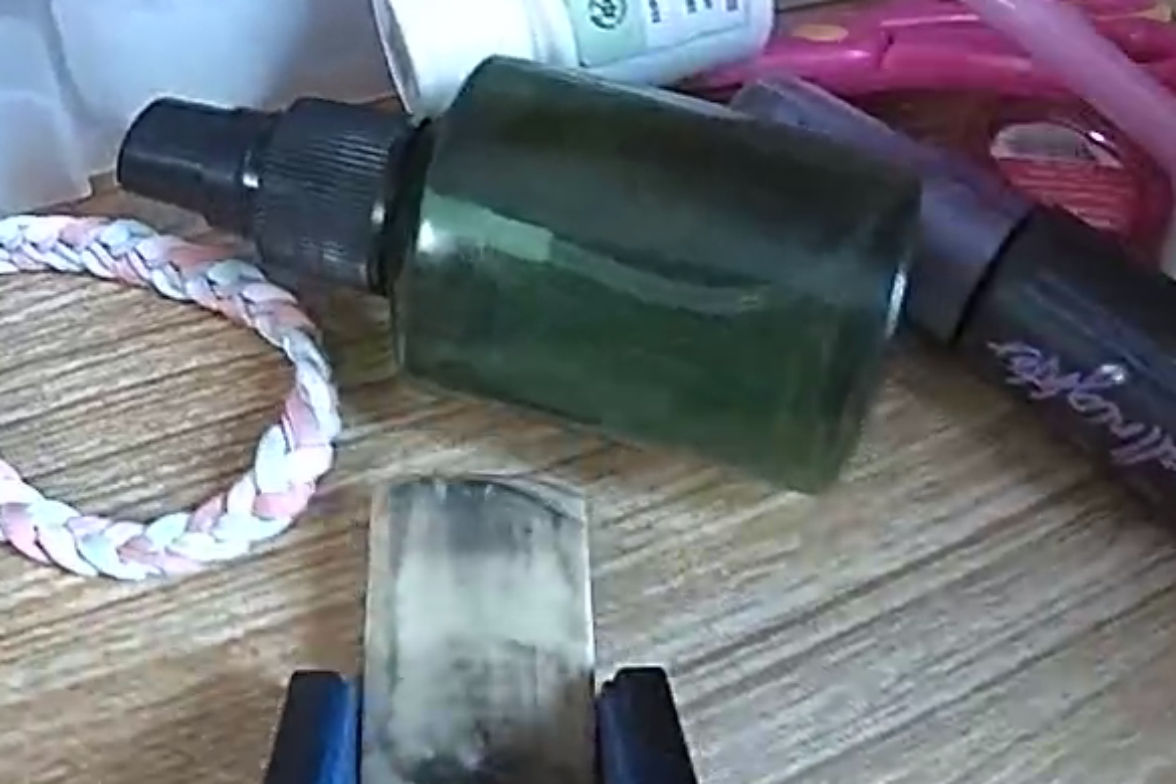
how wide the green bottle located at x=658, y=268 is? 3.7 cm
